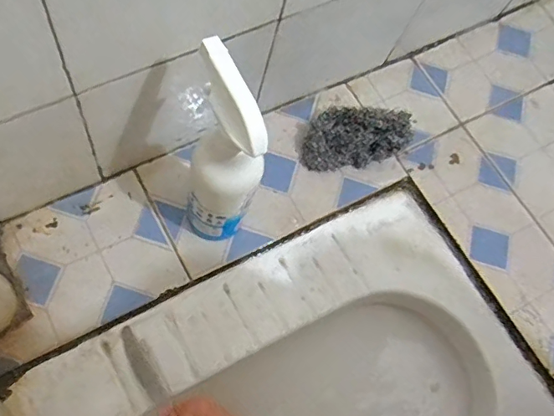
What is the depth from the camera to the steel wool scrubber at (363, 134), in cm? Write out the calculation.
Edges: (299, 141), (414, 131)
Real size parallel to the image plane ≈ 13.8 cm
Size in the image = √((414 - 299)² + (141 - 131)²) = 115 px
Focal length ≈ 470 px
Distance = focal length · real size / size in the image = 470 · 13.8 / 115 = 56.4 cm
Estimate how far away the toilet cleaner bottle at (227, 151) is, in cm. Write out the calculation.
Edges: (218, 36), (201, 238)
Real size parallel to the image plane ≈ 18.9 cm
Size in the image = √((218 - 201)² + (238 - 36)²) = 203 px
Distance = focal length · real size / size in the image = 470 · 18.9 / 203 = 43.8 cm
